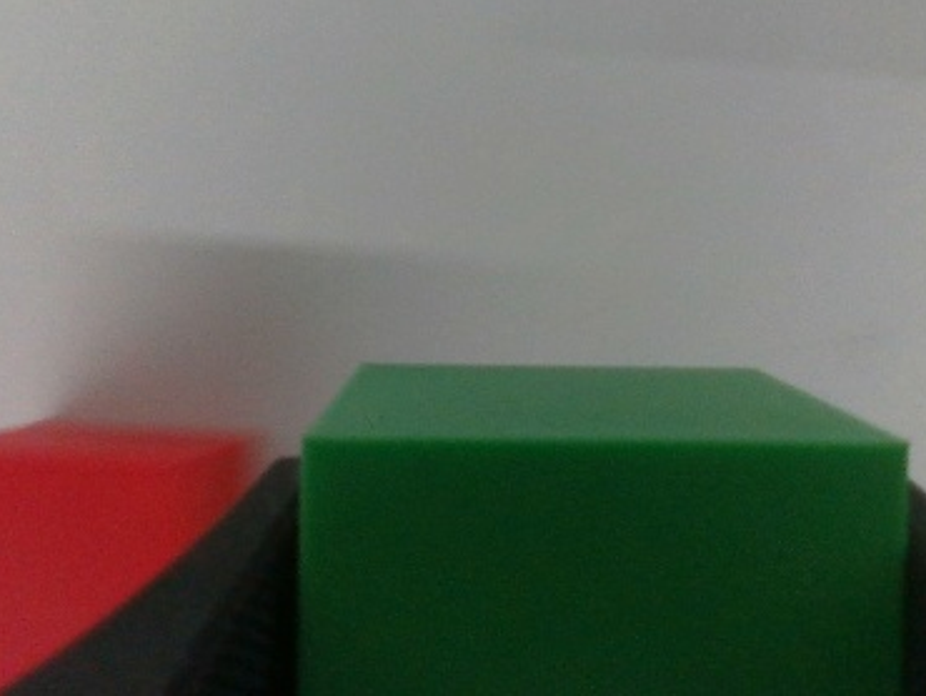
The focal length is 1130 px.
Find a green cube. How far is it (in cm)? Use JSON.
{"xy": [606, 532], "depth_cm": 9.2}
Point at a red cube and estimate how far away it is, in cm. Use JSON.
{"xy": [73, 506], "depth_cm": 21.1}
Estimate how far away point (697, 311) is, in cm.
26.4
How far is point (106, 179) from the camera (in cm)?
26.9
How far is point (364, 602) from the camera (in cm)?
9.2
